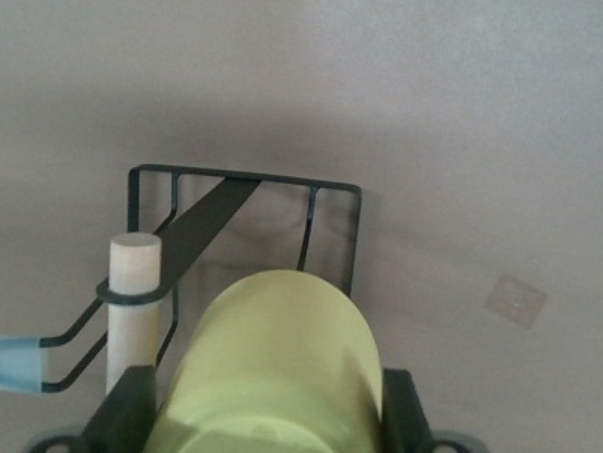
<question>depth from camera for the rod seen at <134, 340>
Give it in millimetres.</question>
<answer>About 164 millimetres.</answer>
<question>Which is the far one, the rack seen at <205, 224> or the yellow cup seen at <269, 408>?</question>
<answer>The rack is further away.</answer>
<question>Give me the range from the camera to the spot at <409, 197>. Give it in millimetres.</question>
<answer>Around 323 millimetres.</answer>
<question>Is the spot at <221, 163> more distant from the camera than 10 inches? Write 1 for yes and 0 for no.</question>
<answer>1</answer>
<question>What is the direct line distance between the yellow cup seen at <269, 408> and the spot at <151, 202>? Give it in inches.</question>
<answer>That's roughly 9.4 inches.</answer>
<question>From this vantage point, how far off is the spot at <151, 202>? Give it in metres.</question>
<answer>0.340 metres from the camera.</answer>
